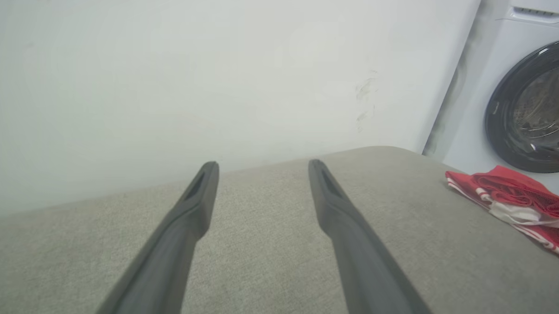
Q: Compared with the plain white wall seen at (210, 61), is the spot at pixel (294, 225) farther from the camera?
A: no
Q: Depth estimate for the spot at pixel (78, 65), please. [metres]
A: 0.348m
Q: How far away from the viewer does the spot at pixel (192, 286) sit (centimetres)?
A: 18.7cm
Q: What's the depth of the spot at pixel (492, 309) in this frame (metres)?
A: 0.197m
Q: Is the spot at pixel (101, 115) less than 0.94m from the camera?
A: yes
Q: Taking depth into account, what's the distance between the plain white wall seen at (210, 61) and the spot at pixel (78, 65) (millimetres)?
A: 221mm
